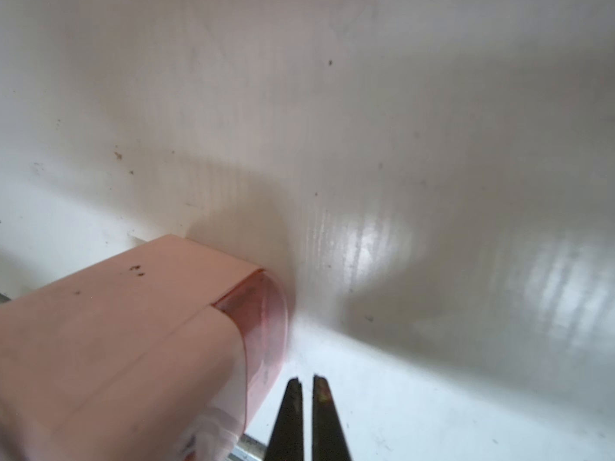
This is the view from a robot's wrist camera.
**Give the two-axis move, ignoring depth, that centers the gripper on the tray near (259,310).**
Just 17 mm to the left and 19 mm up.

**how far is the tray near (259,310) in front of gripper along the direction its pointing**
Still 19 mm.

